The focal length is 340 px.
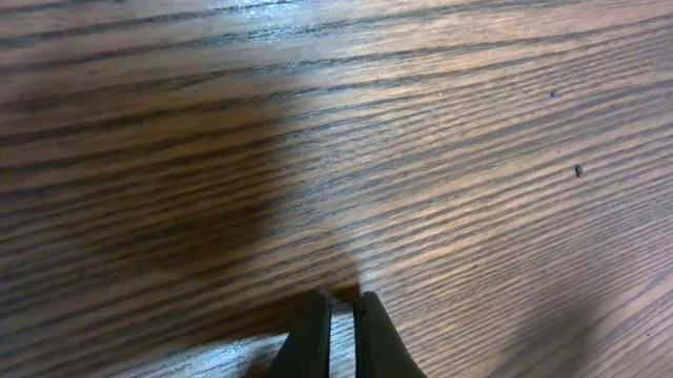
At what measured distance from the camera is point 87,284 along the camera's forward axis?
2.92 inches

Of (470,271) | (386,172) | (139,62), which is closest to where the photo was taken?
(139,62)

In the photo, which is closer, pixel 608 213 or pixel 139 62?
pixel 139 62

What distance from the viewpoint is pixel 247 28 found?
7.1 cm

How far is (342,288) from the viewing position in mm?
97

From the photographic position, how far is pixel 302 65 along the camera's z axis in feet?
0.251

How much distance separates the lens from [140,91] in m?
0.068

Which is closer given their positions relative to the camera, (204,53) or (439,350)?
(204,53)

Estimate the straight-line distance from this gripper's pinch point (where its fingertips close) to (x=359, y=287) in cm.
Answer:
1.0

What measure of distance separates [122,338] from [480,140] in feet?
0.348

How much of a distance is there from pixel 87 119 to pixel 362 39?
0.060 metres

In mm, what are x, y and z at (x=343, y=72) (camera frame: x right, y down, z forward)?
(1, -27, 80)

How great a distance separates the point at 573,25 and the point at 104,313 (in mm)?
145

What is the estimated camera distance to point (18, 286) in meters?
0.070

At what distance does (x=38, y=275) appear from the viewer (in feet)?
0.232

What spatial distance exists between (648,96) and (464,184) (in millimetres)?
78

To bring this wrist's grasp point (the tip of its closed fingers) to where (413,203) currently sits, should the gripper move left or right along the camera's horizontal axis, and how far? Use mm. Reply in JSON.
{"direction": "right", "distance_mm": 23}

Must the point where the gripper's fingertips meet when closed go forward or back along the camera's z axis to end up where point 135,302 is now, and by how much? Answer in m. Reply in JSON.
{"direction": "back", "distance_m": 0.017}

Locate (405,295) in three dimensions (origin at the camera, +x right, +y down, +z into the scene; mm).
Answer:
(21, 33, 105)

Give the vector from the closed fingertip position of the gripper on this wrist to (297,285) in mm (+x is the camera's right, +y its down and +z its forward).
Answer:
(-10, -8, -4)

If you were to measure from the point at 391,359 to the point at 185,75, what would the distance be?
2.66 inches

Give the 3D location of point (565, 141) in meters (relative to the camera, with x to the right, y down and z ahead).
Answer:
(0.074, -0.016, 0.110)

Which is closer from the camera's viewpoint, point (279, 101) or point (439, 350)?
point (279, 101)

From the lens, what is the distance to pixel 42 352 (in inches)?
2.95

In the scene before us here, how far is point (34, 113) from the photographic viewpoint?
0.206ft

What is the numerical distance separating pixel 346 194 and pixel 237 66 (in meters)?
0.040

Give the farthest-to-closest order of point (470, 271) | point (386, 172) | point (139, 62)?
1. point (470, 271)
2. point (386, 172)
3. point (139, 62)
